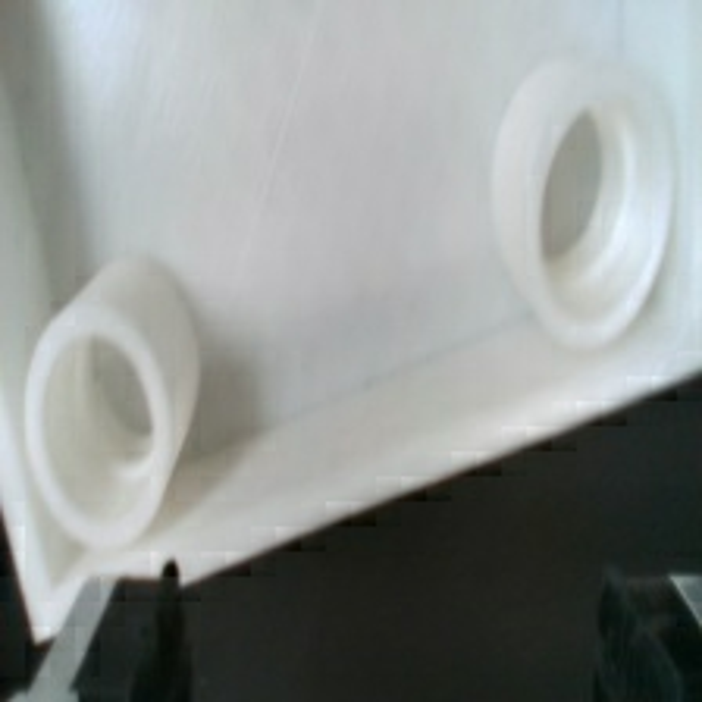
Going by depth from the camera, is pixel (x=358, y=640) the nearer one relative to pixel (x=499, y=151)?
no

Going by depth from the camera, is pixel (x=521, y=609) the nearer one relative to pixel (x=101, y=302)?
no

I need to know: is pixel (x=647, y=289) over 4.9cm from the camera?
yes

What depth would a depth sensor at the camera report for pixel (x=669, y=361) (centimetres)?
about 11.4cm

how about pixel (x=597, y=236), is it farther than 5.6cm from the camera
yes

